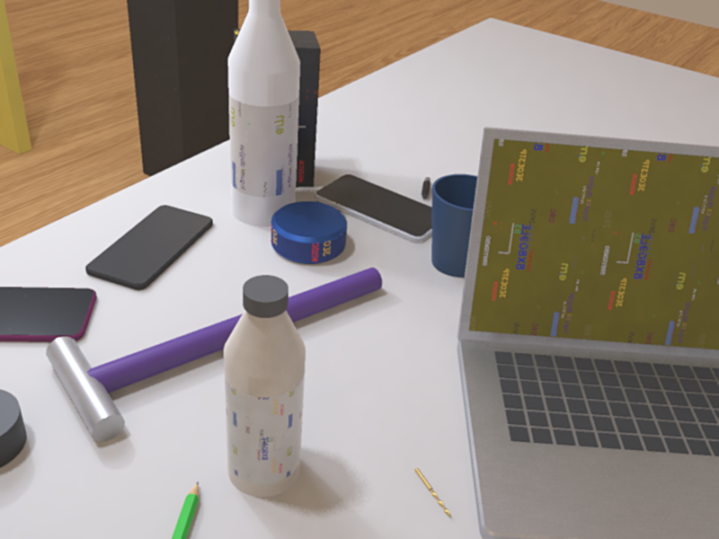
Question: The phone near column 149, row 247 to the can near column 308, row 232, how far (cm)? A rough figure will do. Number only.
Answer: 17

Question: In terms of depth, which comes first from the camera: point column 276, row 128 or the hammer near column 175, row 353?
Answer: hammer near column 175, row 353

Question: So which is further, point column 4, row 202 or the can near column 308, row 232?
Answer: point column 4, row 202

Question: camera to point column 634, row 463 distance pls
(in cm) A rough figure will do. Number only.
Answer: 61

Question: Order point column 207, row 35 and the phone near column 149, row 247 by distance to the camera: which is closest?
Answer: phone near column 149, row 247

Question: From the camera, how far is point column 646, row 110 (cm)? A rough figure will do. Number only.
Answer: 128

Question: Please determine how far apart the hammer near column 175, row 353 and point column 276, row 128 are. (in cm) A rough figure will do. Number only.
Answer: 28

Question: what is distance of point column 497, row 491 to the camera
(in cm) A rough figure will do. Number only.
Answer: 58

